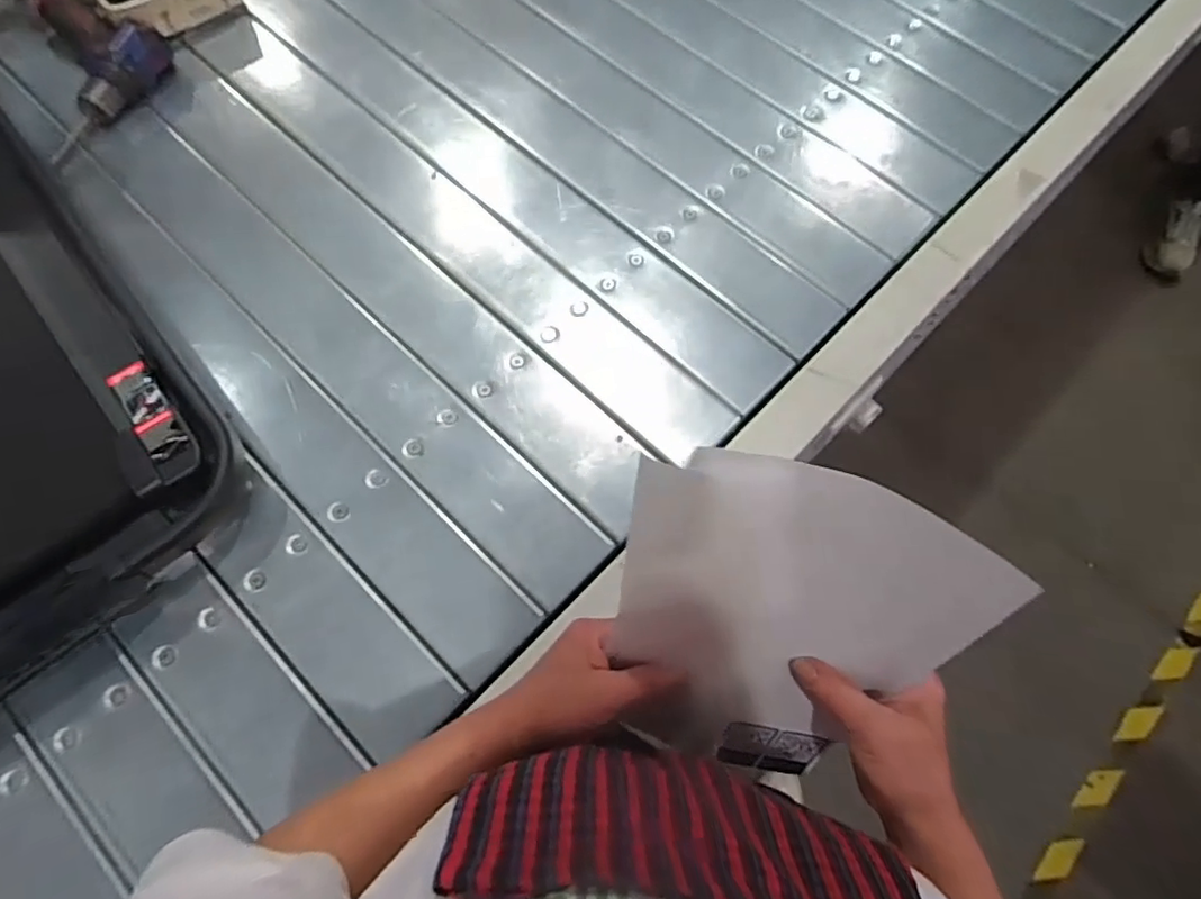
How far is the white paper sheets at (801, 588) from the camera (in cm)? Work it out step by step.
Edges: (619, 591), (1042, 591)
True span: about 24.9 cm
Apparent span = 1042 - 619 = 423 px
Focal length: about 690 px
Distance from the camera = focal length * true span / apparent span = 690 * 24.9 / 423 = 40.6 cm
